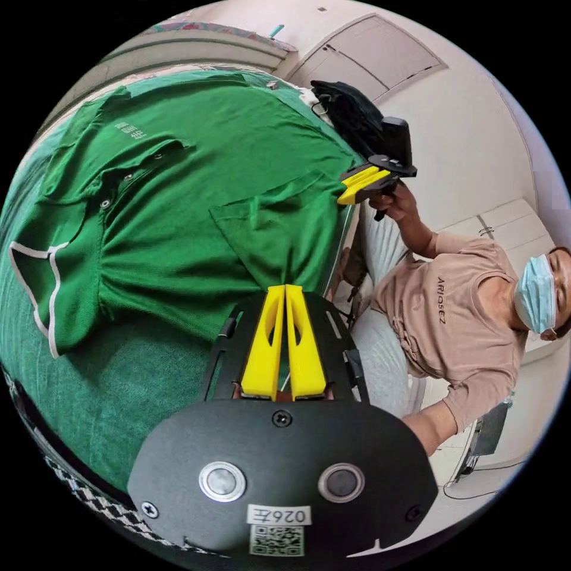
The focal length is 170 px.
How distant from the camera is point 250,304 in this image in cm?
10.4

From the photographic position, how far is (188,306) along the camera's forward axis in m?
0.16

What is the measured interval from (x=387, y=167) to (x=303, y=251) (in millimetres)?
225

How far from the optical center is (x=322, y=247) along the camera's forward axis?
24.3 cm

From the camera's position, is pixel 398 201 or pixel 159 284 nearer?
pixel 159 284

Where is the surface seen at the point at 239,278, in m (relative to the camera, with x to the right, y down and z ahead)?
(-0.057, -0.014, 0.193)

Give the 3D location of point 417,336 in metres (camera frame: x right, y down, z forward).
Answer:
(0.347, 0.126, 0.360)

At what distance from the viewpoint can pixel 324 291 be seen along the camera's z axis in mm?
249

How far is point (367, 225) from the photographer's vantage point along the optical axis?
0.58 metres

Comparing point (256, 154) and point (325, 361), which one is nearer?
point (325, 361)

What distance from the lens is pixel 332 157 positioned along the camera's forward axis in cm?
41.7

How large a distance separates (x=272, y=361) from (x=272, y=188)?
262 millimetres

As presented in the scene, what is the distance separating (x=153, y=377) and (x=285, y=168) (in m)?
0.40

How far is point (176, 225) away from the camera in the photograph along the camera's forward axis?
0.549 ft

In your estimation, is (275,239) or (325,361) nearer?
(325,361)

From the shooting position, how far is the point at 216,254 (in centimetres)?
17.9

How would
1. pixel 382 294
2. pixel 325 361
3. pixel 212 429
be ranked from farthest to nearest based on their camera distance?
pixel 382 294 → pixel 325 361 → pixel 212 429

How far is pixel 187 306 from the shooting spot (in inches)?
6.28

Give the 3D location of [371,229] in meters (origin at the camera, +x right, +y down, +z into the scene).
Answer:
(0.320, -0.231, 0.572)

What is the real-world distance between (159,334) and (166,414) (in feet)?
0.32

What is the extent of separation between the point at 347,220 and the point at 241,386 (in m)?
0.39

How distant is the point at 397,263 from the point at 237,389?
2.191 feet

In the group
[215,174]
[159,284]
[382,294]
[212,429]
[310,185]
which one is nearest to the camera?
[212,429]
